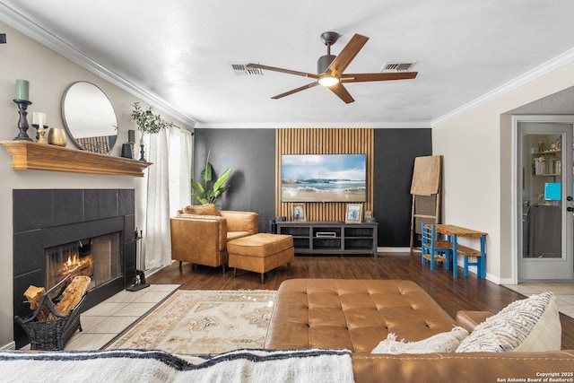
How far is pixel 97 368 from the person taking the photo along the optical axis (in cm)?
58

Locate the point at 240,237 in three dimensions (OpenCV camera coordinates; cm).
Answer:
(-68, 68, 431)

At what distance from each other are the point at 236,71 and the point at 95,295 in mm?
2713

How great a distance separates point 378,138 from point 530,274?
3.11 meters

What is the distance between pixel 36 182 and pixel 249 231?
2.92 m

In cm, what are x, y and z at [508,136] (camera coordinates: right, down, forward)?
(280, -69, 368)

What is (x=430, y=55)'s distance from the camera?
107 inches

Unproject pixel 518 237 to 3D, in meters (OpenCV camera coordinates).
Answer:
(2.95, 0.58, 3.72)

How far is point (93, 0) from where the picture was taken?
6.44 ft

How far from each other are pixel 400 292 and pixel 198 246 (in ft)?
9.23

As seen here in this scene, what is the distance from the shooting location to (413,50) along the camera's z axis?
2646 mm

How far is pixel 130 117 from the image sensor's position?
11.8 feet

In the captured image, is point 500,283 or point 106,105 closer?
point 106,105

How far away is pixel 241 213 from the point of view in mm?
4902

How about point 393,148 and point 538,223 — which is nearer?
point 538,223

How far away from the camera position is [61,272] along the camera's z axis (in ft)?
8.53

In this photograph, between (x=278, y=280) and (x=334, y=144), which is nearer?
(x=278, y=280)

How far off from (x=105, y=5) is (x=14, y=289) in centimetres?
210

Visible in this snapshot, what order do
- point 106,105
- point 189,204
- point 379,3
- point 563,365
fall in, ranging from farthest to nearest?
point 189,204 → point 106,105 → point 379,3 → point 563,365

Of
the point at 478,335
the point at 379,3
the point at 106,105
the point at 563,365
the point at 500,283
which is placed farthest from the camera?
the point at 500,283

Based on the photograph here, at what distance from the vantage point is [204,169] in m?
5.59

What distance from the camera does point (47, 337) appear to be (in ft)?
6.69

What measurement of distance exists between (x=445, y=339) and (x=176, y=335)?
2.03m
